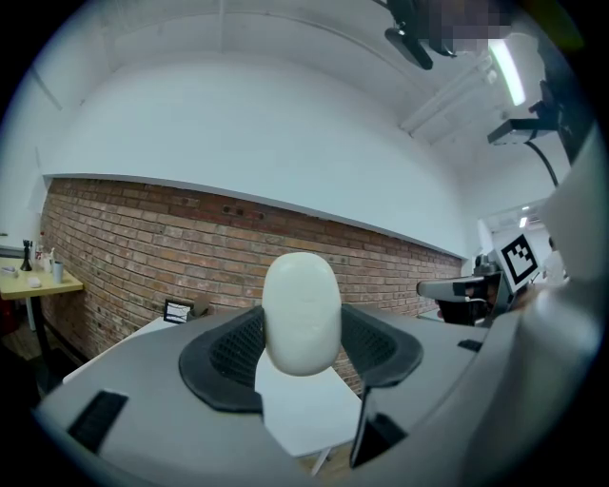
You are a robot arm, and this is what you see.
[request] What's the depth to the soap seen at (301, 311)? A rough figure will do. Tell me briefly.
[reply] Depth: 4 inches.
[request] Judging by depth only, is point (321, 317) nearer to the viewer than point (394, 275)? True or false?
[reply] True
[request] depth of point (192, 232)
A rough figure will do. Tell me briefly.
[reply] The camera is 24 inches from point (192, 232).
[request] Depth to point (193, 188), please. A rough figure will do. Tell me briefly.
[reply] Roughly 22 inches from the viewpoint.
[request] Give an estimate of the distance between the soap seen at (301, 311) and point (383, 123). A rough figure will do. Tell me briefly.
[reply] They're about 69 inches apart.
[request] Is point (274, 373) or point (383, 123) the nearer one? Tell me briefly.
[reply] Point (274, 373) is closer.
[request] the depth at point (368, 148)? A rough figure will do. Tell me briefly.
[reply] Roughly 36 inches from the viewpoint.
